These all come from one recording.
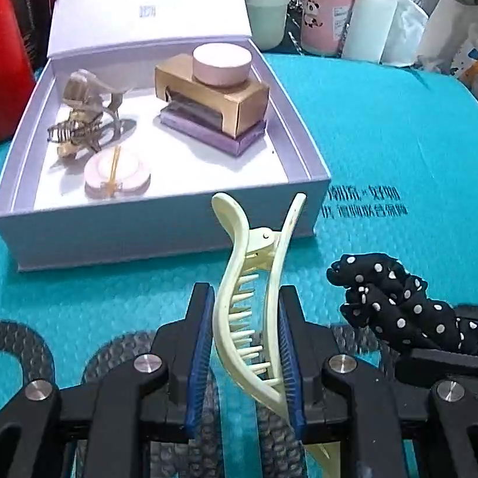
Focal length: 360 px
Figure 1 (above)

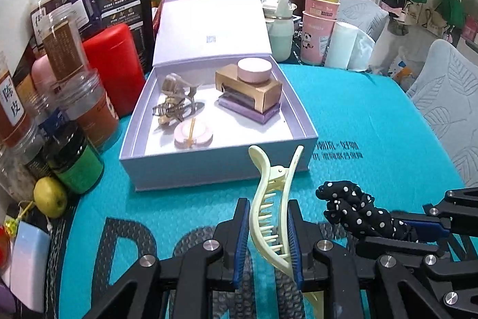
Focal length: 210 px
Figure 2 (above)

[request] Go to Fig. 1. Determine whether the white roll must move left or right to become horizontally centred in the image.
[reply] Left
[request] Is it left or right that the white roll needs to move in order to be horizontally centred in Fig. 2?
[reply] Left
